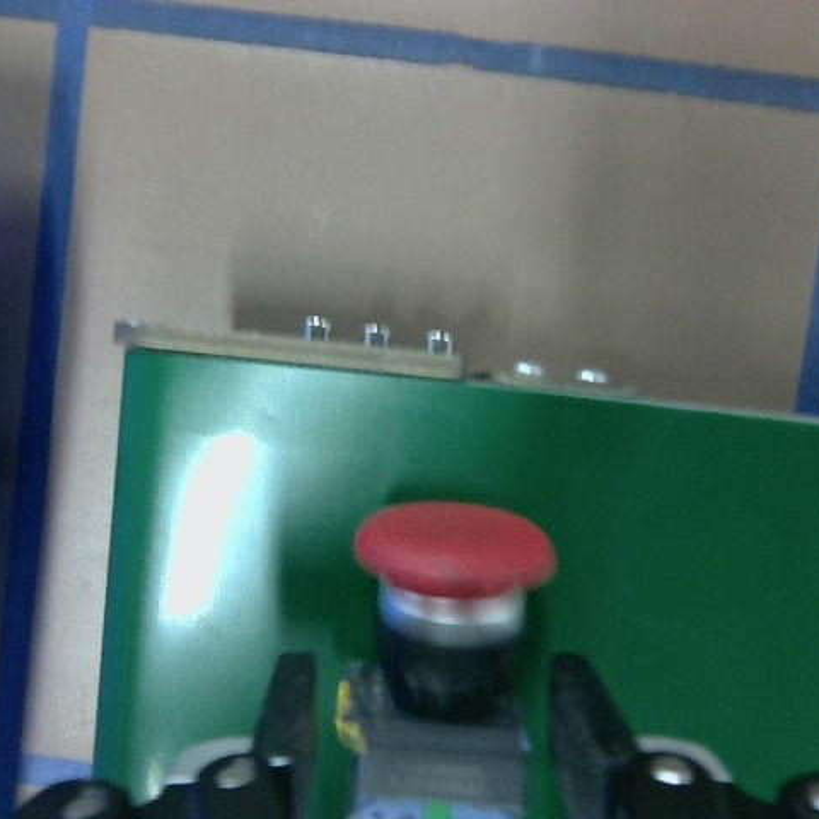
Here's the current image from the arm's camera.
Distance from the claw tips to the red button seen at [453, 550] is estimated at 3 cm.
